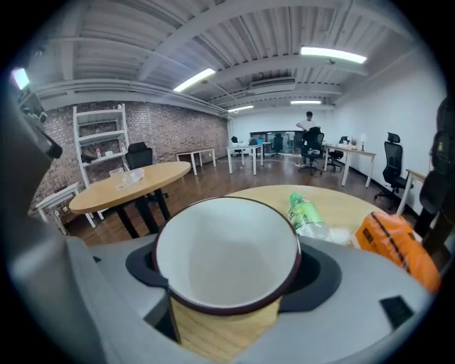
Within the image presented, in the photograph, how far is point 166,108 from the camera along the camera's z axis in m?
2.771

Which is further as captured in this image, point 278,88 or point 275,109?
point 275,109

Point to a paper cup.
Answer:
(226, 248)

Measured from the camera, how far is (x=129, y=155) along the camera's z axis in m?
1.494

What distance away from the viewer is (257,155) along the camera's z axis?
5.314 metres

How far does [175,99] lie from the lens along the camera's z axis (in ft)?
9.531

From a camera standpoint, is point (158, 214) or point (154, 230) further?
point (158, 214)

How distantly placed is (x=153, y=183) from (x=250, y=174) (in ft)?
8.328

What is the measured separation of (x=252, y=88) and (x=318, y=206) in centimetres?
397.6

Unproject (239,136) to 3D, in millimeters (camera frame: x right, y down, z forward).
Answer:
(612, -2401, 5733)

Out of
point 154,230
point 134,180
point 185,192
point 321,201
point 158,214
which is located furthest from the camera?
point 185,192

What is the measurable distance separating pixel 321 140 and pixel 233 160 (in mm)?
3543

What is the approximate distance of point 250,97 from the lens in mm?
3838

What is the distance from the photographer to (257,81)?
8.548 ft

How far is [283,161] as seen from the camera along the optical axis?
12.793ft

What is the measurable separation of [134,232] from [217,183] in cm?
183.7

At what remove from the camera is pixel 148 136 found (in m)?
2.460

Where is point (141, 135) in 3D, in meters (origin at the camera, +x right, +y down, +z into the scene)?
(-2.316, -1.164, 2.277)
